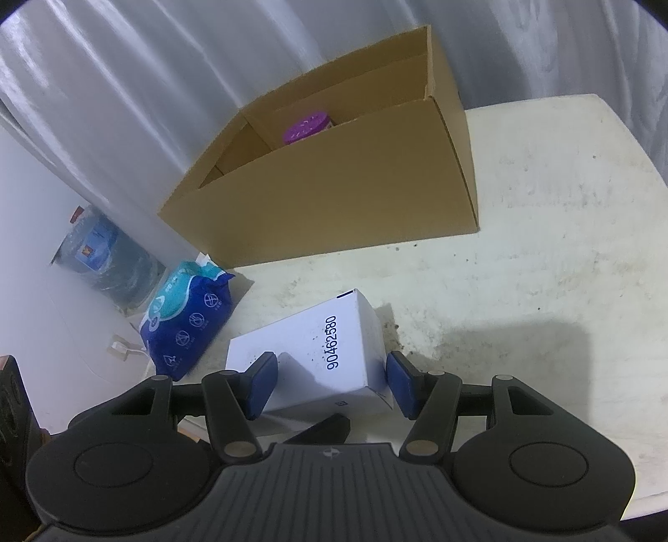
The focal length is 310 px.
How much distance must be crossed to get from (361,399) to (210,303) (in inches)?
8.41

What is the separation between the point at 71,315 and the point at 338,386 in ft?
3.828

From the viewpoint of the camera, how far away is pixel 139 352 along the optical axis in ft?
3.499

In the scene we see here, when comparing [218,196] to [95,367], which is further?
[95,367]

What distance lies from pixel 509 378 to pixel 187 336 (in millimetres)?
278

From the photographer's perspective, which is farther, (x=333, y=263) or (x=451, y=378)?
(x=333, y=263)

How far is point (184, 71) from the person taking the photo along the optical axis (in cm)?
43.9

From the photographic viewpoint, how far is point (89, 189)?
70.6 cm

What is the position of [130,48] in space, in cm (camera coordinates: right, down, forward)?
(-37.0, -43.8, 37.1)

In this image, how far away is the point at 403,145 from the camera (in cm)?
16.1

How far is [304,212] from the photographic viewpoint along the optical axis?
0.787ft

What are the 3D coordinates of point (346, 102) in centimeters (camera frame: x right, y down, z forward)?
(2.2, -22.2, 34.1)

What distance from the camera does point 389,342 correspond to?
0.198m

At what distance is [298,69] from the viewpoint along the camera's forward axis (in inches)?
15.69

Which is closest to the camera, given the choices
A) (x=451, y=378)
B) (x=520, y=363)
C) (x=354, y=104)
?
(x=451, y=378)

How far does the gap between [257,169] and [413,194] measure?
0.361ft

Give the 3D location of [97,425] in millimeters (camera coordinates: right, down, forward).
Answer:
(-53, 33, 52)

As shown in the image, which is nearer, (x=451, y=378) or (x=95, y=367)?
(x=451, y=378)

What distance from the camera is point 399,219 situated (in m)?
0.216

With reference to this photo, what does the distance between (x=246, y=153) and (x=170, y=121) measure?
273 mm

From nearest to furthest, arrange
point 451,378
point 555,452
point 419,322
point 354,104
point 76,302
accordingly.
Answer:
point 555,452
point 451,378
point 419,322
point 354,104
point 76,302

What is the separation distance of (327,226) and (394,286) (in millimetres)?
73

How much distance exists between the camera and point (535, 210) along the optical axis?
18.1cm
